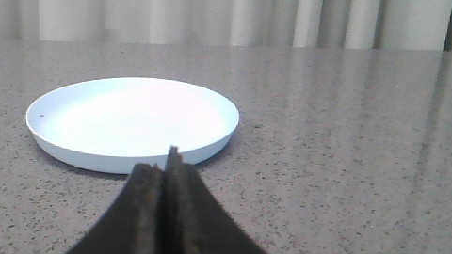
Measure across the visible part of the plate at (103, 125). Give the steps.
True span ≈ 17.3 cm
Edges: (27, 125), (236, 125)
Apparent span = 236 - 27 = 209 px
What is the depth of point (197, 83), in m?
0.562
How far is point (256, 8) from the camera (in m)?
0.736
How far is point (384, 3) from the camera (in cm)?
76.5
